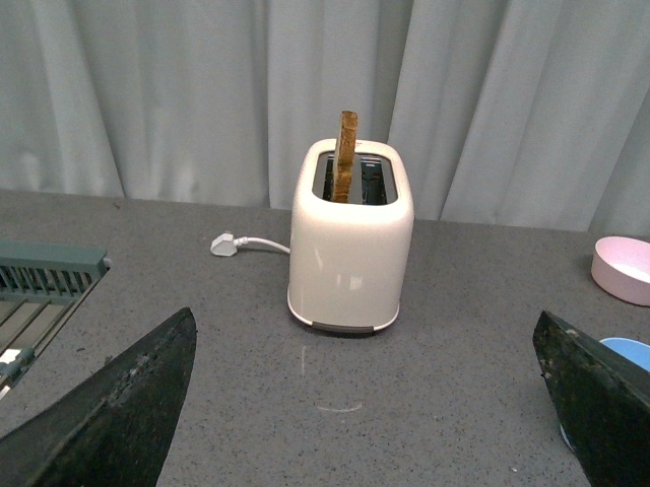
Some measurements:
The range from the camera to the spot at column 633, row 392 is 7.1 cm.
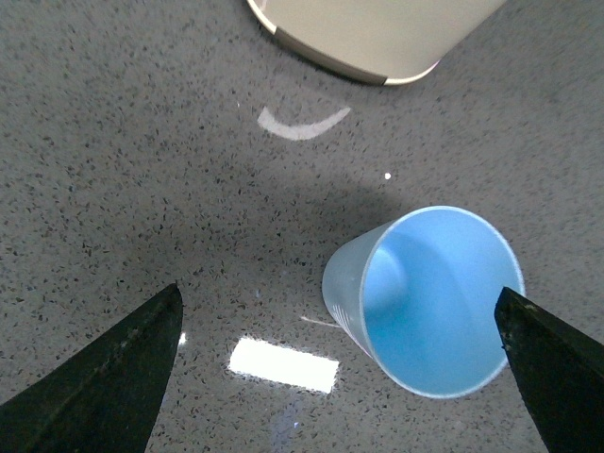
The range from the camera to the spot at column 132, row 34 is 20.5 cm.
